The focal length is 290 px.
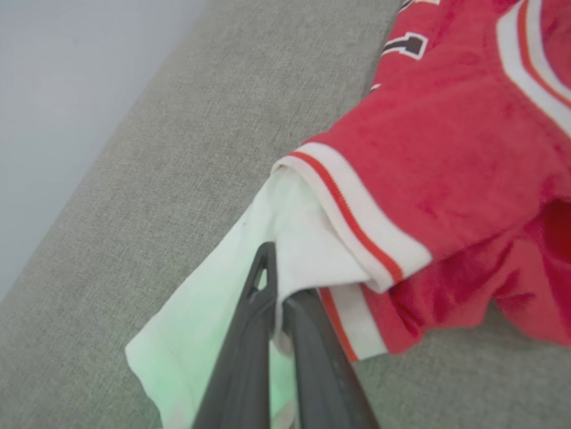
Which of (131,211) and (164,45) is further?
(164,45)

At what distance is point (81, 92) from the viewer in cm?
28.6

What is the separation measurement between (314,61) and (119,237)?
16.4 cm

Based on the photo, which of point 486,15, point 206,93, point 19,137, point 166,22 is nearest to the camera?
point 486,15

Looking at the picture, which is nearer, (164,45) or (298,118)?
(298,118)

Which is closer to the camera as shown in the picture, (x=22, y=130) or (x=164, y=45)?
(x=22, y=130)

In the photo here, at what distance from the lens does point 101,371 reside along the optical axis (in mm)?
141

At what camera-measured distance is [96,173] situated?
20.3 cm

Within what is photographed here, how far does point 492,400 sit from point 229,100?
7.91 inches

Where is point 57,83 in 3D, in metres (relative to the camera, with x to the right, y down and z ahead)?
(-0.218, -0.125, 0.265)

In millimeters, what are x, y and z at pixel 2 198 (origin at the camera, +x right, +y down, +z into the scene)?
(-259, -15, 255)

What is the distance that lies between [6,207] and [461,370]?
363 millimetres

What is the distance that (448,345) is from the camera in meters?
0.111

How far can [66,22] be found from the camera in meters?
0.256

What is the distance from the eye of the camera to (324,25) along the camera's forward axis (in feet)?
0.664

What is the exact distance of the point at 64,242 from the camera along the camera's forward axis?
0.601ft

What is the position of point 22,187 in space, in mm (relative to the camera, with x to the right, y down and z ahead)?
(-250, -25, 266)

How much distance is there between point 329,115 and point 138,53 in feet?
0.925

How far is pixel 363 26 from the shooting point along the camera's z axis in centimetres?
19.1

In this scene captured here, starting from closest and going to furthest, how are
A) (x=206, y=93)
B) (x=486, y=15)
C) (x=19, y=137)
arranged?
(x=486, y=15) < (x=206, y=93) < (x=19, y=137)

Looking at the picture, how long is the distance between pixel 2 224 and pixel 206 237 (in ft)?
0.806

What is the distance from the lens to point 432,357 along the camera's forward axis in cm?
11.1

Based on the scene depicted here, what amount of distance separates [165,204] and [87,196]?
0.226 ft
